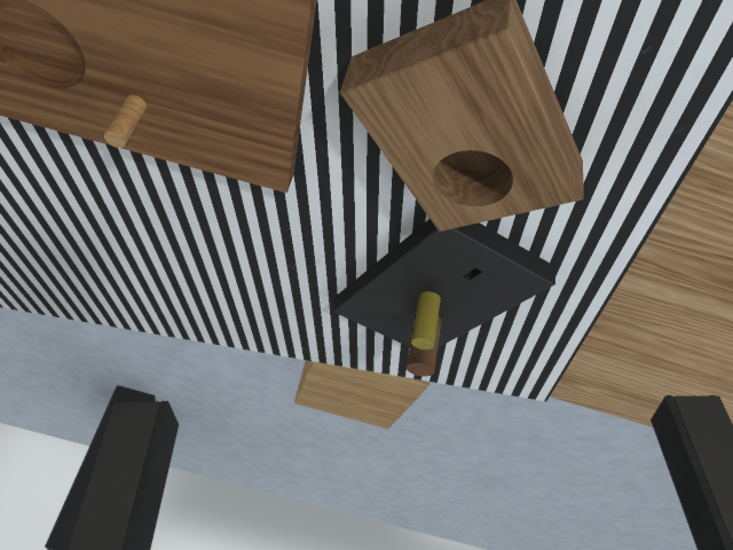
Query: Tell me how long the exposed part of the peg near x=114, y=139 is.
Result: 0.02 metres.
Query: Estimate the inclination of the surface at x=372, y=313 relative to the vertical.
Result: 90 degrees.
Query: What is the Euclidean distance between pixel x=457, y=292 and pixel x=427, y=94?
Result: 0.12 metres.
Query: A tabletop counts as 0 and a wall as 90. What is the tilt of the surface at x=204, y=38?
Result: 0 degrees.
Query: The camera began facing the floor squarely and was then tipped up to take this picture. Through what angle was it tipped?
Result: 56 degrees.
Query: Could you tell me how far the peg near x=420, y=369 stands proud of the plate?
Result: 0.03 metres.
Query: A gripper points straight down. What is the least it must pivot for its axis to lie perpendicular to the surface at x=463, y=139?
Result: 0 degrees.
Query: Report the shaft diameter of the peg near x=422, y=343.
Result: 0.01 metres.
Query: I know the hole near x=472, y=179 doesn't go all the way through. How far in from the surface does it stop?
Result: 0.02 metres.
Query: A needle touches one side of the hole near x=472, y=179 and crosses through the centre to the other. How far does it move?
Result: 0.03 metres.
